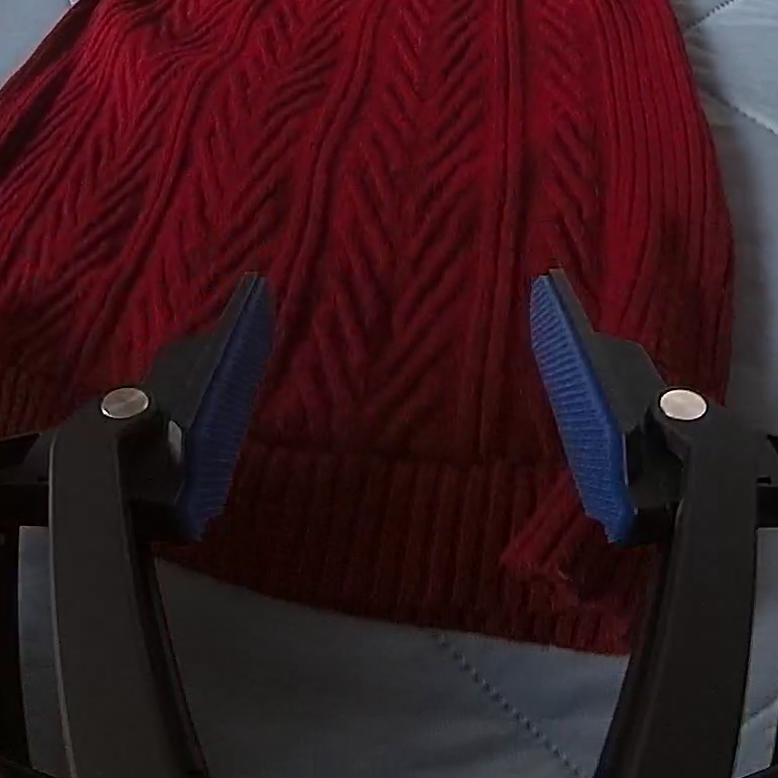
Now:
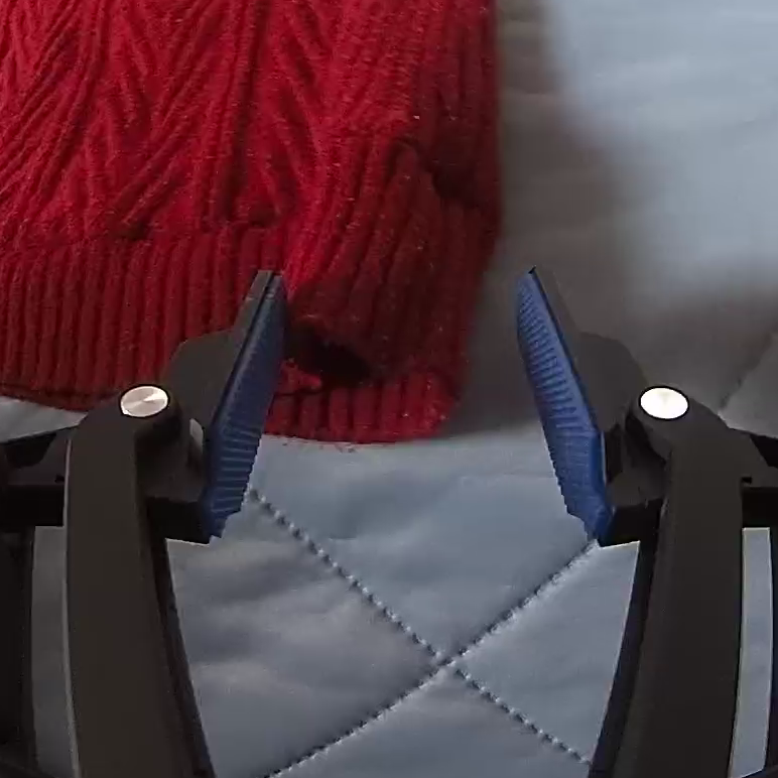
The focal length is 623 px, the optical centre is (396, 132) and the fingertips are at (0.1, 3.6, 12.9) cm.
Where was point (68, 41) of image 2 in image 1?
[276, 190]
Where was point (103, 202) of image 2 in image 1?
[353, 411]
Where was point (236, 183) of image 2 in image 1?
[505, 420]
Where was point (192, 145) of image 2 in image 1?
[450, 367]
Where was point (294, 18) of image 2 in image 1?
[557, 249]
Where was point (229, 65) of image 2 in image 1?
[487, 285]
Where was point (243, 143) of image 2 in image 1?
[509, 380]
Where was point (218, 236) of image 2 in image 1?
[492, 472]
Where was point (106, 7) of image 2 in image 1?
[326, 165]
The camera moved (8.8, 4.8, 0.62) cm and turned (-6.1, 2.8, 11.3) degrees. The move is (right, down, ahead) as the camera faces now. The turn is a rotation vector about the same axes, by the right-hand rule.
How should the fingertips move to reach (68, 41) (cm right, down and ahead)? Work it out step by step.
Same point in image 1: (276, 190)
Lens distortion: too large to triangulate
Estimated depth: about 24.9 cm
Right of the camera: about -14.7 cm
Down from the camera: about -4.0 cm
From the fingertips = (right, down, depth) - fingertips = (-14.7, -4.0, 24.9) - (0.1, 3.6, 12.9) = (-14.8, -7.6, 12.0) cm
Between the fingers? no
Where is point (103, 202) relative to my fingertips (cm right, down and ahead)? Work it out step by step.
Same point in image 1: (353, 411)
Lens distortion: too large to triangulate
Estimated depth: about 18.7 cm
Right of the camera: about -9.6 cm
Down from the camera: about 2.3 cm
From the fingertips = (right, down, depth) - fingertips = (-9.6, 2.3, 18.7) - (0.1, 3.6, 12.9) = (-9.7, -1.3, 5.8) cm
Between the fingers? no
